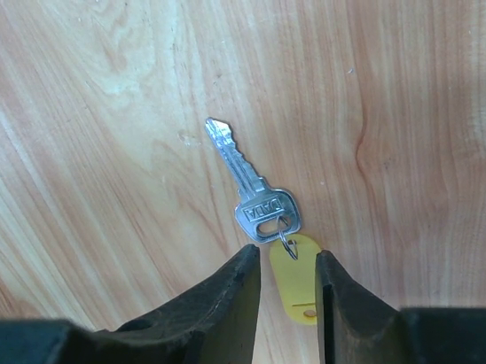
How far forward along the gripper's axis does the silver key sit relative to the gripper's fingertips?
15 millimetres.
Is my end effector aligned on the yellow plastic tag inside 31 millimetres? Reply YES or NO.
YES.
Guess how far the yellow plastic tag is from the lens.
163 millimetres.
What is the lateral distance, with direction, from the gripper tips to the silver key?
Left by 7 millimetres.
